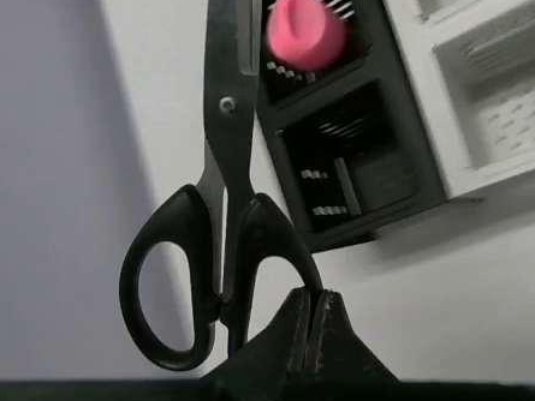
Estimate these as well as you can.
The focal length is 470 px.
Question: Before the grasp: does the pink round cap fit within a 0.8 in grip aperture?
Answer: no

